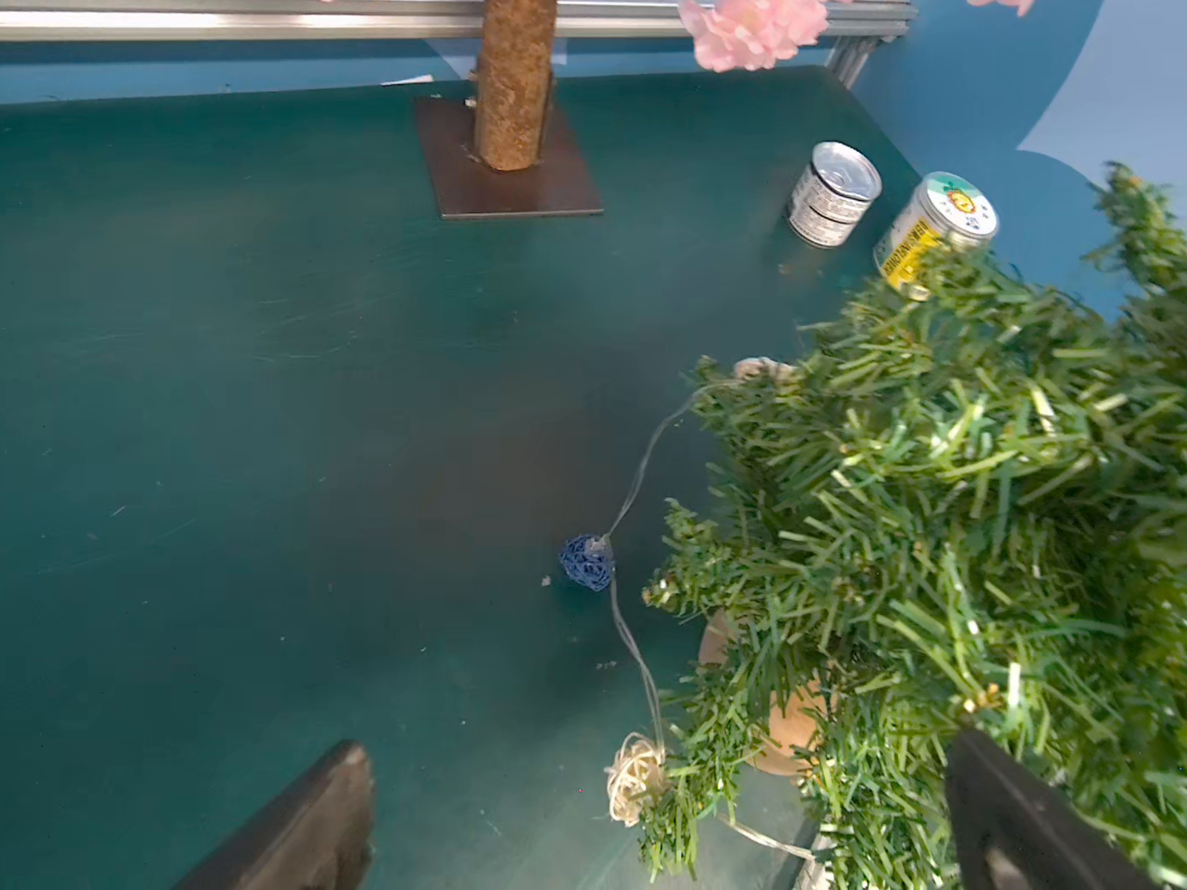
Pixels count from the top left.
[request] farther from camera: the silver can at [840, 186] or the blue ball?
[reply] the silver can
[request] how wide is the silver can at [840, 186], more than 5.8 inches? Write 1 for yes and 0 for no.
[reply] 0
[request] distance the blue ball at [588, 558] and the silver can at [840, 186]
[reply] 15.9 inches
